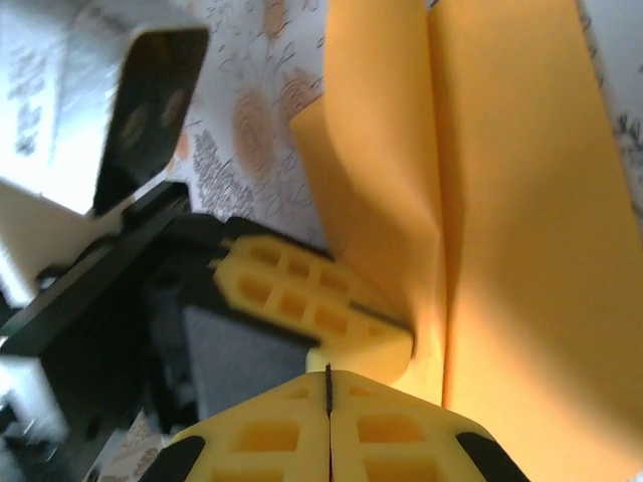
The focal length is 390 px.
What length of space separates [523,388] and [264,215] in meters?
0.131

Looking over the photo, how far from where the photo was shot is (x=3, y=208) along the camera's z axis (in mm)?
90

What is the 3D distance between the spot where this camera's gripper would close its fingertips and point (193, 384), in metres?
0.039

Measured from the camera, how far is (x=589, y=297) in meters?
0.080

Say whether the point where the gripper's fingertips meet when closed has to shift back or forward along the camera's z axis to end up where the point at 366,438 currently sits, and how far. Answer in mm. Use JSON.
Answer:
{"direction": "back", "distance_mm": 22}

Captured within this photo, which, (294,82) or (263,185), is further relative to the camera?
(263,185)

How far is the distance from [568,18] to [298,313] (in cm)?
8.9

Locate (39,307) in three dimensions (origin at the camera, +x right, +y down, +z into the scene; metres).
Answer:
(-0.064, 0.015, 0.086)

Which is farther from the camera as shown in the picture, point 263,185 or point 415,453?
point 263,185

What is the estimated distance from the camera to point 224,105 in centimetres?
20.0

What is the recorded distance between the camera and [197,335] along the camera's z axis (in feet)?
0.318

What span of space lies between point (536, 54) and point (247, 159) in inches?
5.47

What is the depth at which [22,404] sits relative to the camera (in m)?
0.080

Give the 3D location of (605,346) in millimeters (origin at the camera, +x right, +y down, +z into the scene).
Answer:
(58, 22, 80)

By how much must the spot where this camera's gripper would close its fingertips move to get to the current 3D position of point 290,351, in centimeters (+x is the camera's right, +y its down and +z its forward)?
(-0.9, -0.8, 0.3)

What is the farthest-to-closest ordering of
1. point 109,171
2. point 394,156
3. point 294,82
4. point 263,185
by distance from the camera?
point 263,185
point 294,82
point 394,156
point 109,171

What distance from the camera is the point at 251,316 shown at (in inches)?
3.88

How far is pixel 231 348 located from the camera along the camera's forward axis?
9.8 centimetres

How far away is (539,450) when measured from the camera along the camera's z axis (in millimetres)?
97

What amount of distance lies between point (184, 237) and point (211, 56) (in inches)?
5.00

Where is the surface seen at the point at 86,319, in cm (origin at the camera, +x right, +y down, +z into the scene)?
(-5.3, 1.8, 8.7)

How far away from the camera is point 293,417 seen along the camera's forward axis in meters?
0.070

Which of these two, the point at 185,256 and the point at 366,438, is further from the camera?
the point at 185,256

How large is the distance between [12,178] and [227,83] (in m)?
0.129

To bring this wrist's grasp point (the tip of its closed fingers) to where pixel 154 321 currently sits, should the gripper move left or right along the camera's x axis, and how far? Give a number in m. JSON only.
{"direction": "left", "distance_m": 0.046}

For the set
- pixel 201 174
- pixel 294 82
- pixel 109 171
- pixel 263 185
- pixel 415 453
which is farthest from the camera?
pixel 201 174
